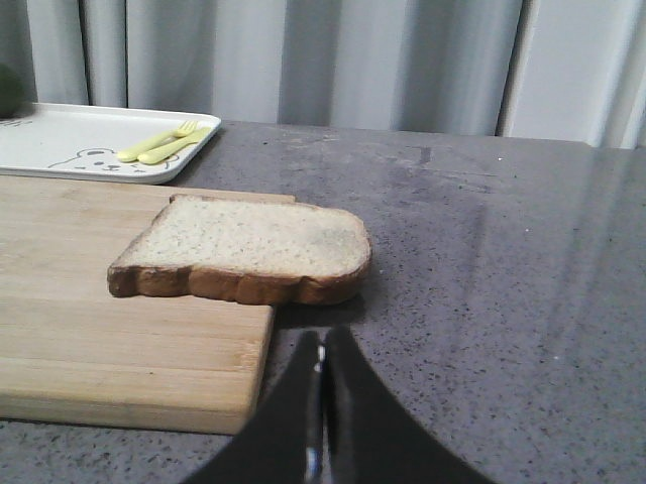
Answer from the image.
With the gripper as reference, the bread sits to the left.
